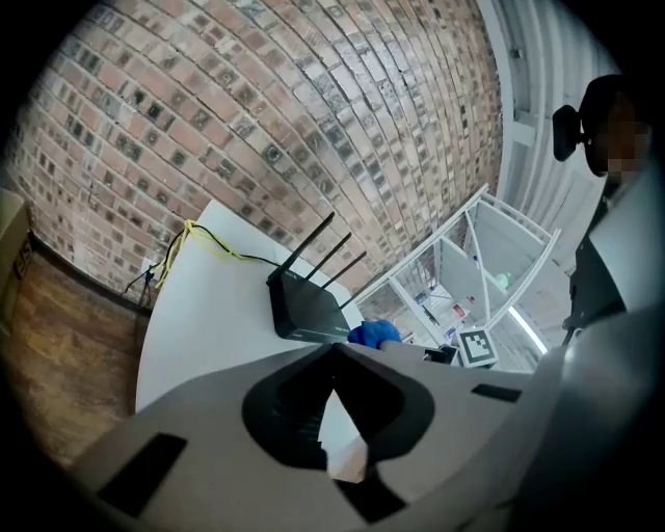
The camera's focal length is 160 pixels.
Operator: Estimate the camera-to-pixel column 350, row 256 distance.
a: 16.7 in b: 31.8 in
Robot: b: 31.8 in
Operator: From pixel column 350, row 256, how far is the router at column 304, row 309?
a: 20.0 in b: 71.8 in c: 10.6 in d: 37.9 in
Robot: a: 20.0 in
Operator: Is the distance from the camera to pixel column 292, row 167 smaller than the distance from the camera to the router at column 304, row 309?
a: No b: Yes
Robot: a: No
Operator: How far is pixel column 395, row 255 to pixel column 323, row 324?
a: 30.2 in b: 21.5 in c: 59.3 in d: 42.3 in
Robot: a: 30.2 in
